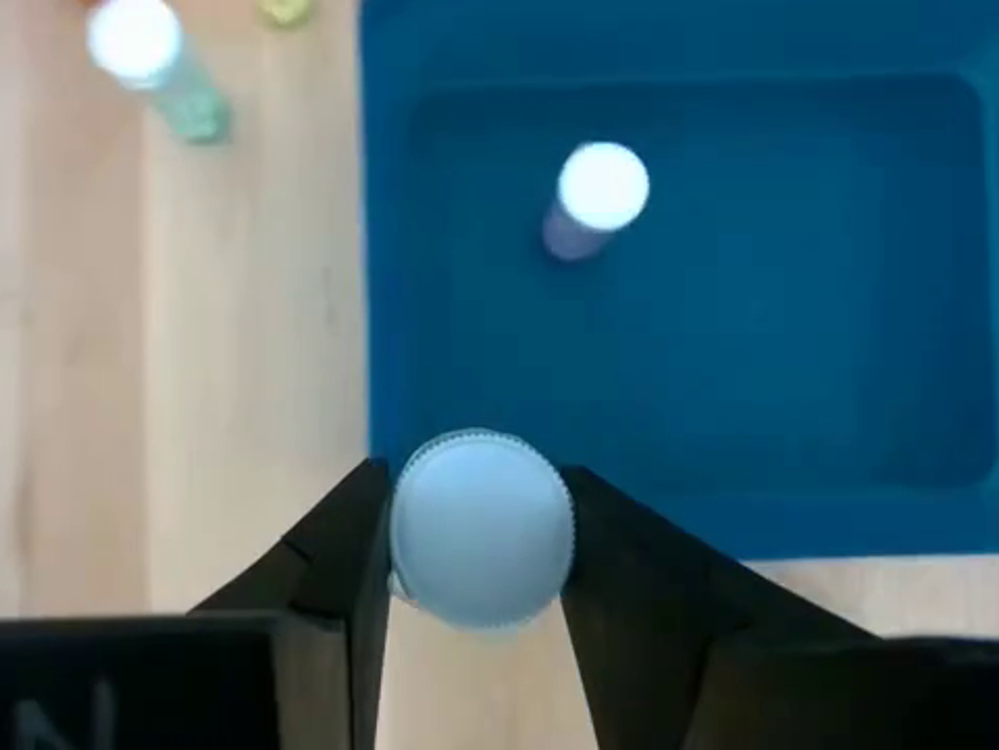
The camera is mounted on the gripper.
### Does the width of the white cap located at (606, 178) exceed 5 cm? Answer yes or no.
No

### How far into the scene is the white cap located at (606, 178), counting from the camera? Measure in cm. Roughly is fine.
Approximately 20 cm.

